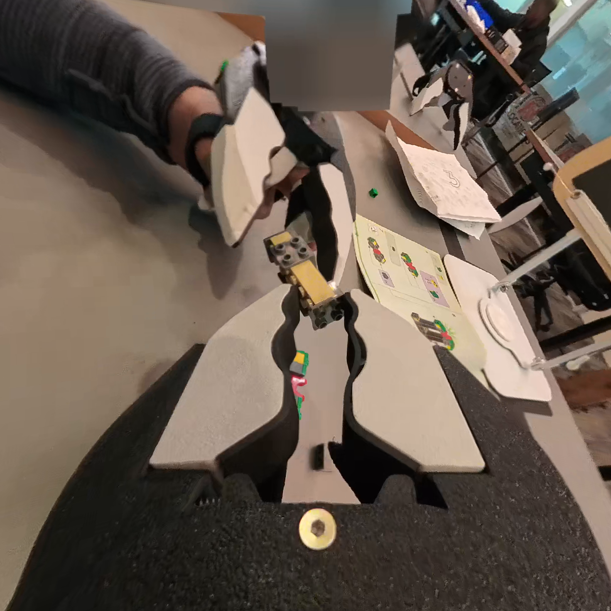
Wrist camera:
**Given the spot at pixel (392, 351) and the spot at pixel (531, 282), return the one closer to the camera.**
The spot at pixel (392, 351).

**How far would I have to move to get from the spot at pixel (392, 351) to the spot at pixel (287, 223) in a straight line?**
16.2 centimeters.

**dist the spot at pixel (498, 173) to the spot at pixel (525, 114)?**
102.6 centimeters.

